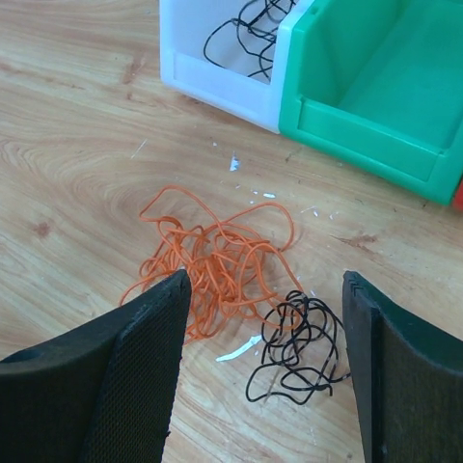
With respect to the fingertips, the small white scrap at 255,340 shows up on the left side of the frame.
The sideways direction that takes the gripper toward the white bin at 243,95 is left.
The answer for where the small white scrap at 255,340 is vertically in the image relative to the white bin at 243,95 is down.
